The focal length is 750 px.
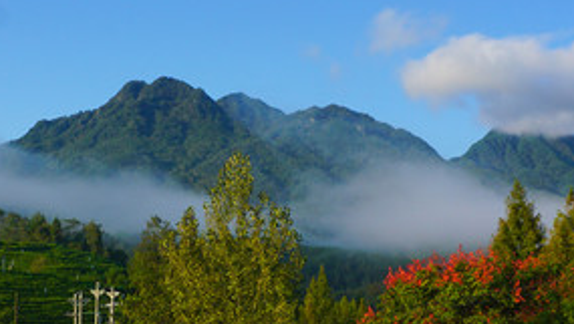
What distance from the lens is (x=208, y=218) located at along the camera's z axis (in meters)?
39.0

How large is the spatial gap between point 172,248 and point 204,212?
4293 mm

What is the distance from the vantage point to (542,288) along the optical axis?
2716 centimetres

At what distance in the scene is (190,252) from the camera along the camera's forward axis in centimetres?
4025

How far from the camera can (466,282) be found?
26.1 metres

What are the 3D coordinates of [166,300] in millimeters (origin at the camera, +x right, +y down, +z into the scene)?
(-9157, 10538, 55621)

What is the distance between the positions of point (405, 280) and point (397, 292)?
51cm

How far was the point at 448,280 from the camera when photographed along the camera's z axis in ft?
86.7

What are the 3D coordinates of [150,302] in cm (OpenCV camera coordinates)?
(-1063, 1097, 5686)

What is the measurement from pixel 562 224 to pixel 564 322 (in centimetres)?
2415

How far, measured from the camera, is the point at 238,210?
127 feet

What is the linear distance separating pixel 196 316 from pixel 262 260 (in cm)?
475

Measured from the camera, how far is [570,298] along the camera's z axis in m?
27.6

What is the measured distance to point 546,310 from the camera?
2680 centimetres

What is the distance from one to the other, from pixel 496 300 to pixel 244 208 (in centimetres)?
1527

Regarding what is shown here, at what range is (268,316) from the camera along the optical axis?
121 feet

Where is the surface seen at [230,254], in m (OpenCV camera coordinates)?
(-2.93, 4.73, 38.08)
